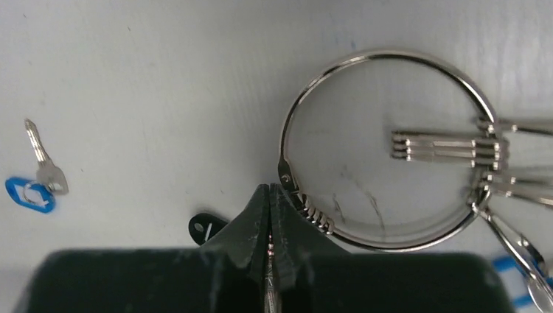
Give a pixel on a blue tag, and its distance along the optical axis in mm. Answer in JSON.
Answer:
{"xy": [509, 265], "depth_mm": 126}

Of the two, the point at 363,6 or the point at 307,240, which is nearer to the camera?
the point at 307,240

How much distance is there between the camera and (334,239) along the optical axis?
15.0cm

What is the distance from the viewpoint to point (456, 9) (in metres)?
0.10

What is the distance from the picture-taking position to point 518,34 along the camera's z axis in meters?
0.10

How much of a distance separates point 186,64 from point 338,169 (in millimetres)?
84

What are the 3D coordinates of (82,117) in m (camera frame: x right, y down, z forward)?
(-0.113, -0.023, 0.183)

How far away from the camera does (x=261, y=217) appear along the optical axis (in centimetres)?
10.1

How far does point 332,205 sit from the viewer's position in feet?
0.47

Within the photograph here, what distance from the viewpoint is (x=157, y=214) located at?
0.19m

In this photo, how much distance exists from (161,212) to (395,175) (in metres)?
0.13

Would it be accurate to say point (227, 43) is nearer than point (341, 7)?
No

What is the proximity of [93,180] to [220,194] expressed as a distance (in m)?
0.09

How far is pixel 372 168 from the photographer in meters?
0.13

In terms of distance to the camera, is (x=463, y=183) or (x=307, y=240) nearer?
(x=307, y=240)

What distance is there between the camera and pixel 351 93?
125 mm

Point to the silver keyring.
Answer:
[388, 51]

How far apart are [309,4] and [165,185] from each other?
120mm

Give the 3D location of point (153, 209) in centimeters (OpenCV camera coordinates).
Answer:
(-7.2, 3.1, 18.6)
